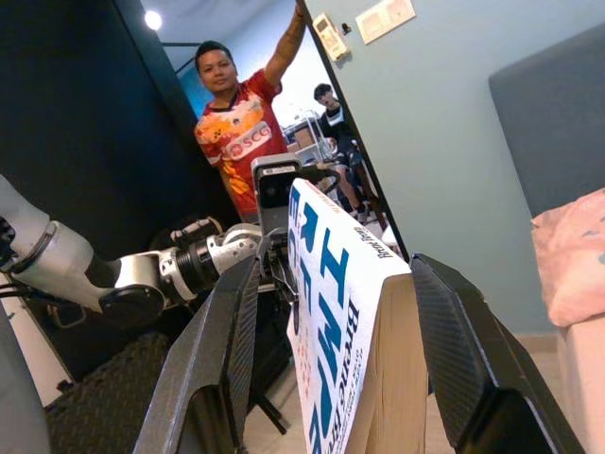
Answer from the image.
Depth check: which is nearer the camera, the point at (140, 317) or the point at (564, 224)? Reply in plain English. Out of the point at (140, 317) and the point at (564, 224), closest to the camera is the point at (140, 317).
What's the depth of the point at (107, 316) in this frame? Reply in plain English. The point at (107, 316) sits 15.8 in from the camera.
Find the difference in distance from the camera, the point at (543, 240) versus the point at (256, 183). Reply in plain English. In this image, the point at (543, 240) is behind the point at (256, 183) by roughly 18.6 in.
